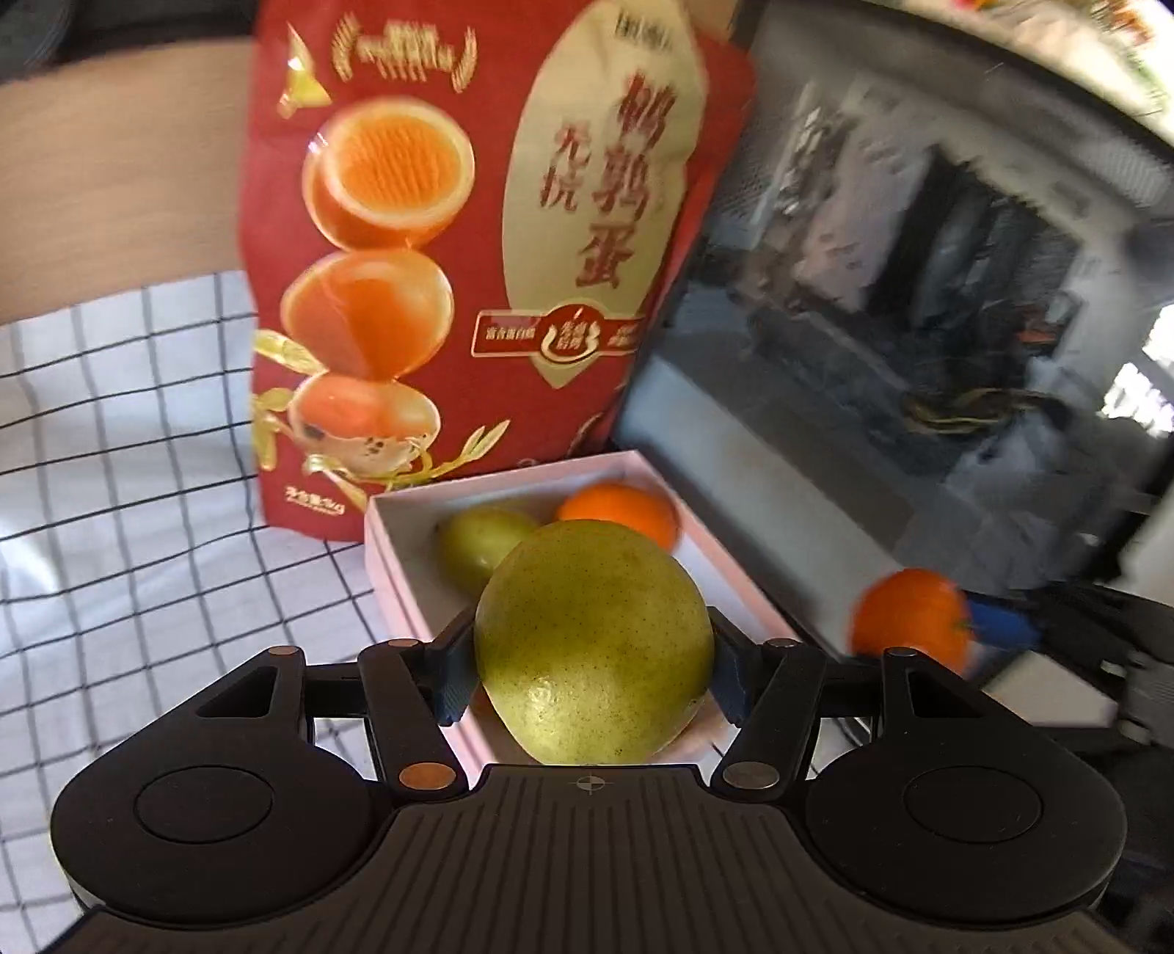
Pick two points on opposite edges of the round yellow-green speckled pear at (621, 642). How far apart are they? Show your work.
Physical size ≈ 5.3 cm
Edges: (475, 642), (712, 642)
Apparent size = 712 - 475 = 237 px
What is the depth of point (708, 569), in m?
0.357
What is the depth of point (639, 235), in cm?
28.5
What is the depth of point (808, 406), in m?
0.410
